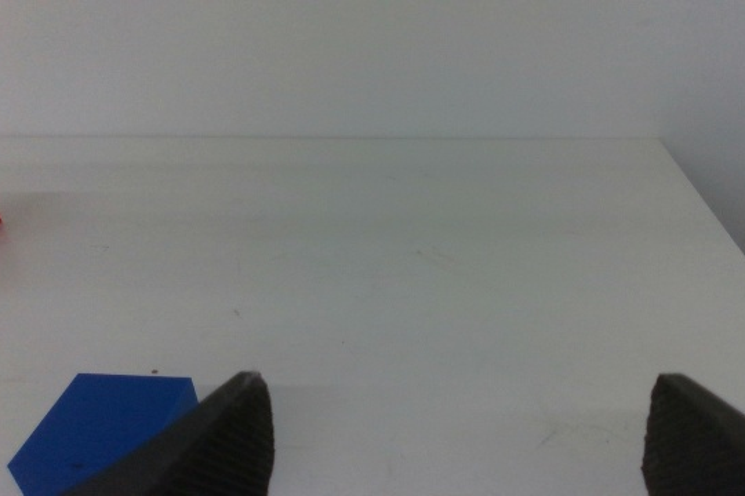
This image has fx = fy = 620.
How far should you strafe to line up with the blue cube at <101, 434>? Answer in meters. 0.131 m to the left
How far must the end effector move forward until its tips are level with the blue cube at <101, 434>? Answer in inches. 3.9 in
